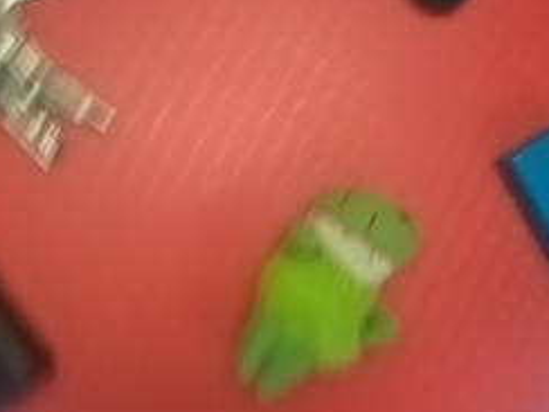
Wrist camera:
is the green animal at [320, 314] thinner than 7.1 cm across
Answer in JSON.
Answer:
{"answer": true}
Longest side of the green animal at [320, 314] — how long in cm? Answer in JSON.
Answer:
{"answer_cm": 6.2}
